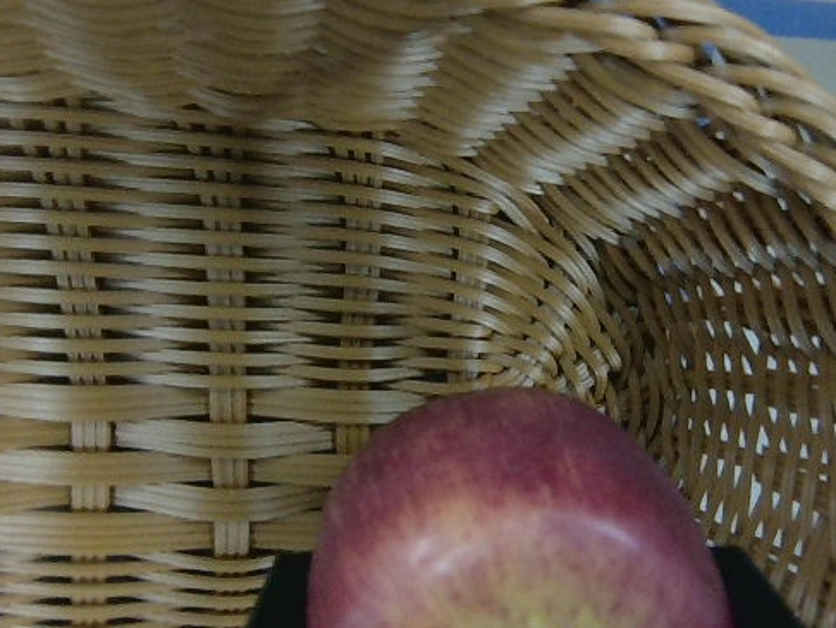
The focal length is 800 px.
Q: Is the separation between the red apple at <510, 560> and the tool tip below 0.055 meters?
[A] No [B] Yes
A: [B] Yes
